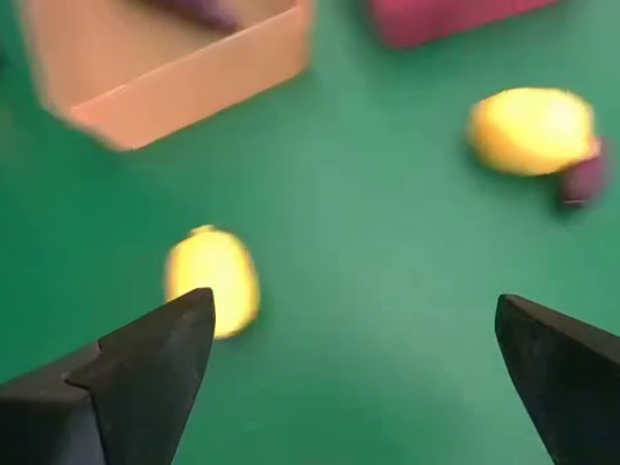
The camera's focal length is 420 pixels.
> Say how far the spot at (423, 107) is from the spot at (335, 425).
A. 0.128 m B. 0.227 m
B
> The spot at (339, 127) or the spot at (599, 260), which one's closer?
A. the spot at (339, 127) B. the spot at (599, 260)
B
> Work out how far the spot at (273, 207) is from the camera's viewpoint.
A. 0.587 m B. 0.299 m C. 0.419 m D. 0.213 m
B
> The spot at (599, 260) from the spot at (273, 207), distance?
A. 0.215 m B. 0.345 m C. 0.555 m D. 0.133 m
A
